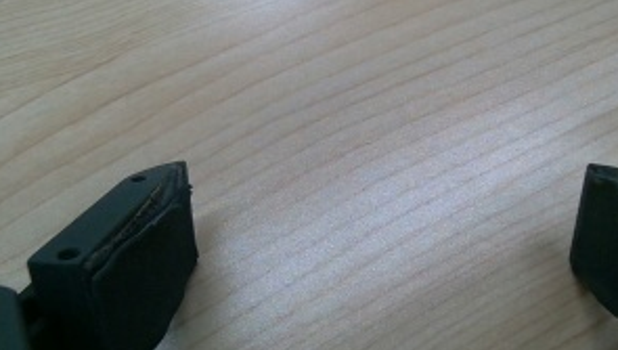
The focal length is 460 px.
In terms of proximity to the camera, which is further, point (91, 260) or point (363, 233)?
point (363, 233)

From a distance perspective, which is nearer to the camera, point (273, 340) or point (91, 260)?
point (91, 260)

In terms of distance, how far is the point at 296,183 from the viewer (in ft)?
0.357

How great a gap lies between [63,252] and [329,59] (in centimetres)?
8.3

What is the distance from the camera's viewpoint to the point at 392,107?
0.116m

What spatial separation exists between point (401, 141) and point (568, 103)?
46mm

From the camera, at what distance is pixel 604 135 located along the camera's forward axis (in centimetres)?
10.9

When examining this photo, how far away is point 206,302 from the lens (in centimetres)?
9.8

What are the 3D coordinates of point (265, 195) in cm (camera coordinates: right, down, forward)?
(-1.0, 0.5, 10.8)

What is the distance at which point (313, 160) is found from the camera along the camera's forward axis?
0.364 ft

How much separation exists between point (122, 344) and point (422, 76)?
93 mm

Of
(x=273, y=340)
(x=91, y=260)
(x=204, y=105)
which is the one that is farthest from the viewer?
(x=204, y=105)

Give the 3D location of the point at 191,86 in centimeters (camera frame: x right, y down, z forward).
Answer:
(-3.1, -2.3, 12.3)

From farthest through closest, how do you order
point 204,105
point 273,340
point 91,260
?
point 204,105 > point 273,340 > point 91,260

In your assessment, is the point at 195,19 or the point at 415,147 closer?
the point at 415,147

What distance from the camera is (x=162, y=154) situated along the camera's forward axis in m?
0.114

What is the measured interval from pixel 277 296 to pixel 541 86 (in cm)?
8.6

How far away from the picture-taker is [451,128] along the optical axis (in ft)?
0.370

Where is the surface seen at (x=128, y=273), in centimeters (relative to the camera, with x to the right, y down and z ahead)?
(-2.7, 1.5, 7.0)

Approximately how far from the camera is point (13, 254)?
0.345 ft

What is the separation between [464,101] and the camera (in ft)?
0.381

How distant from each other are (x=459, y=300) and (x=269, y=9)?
9.6cm

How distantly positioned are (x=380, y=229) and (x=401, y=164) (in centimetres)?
1.8
